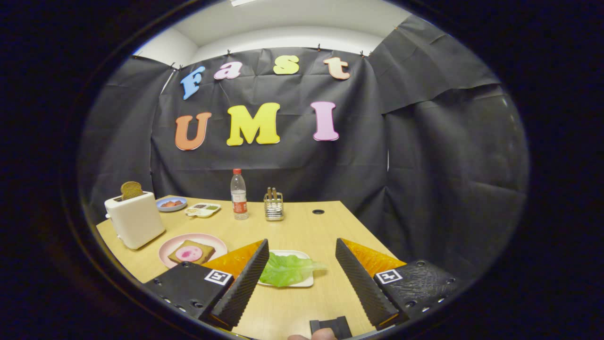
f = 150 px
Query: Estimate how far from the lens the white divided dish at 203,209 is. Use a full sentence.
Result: In camera coordinates, the white divided dish at 203,209 has a depth of 58.2 centimeters.
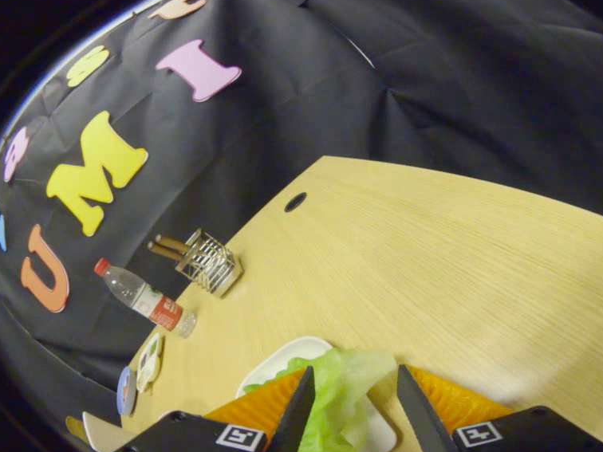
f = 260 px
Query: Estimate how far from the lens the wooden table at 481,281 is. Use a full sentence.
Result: In camera coordinates, the wooden table at 481,281 has a depth of 14.6 centimeters.
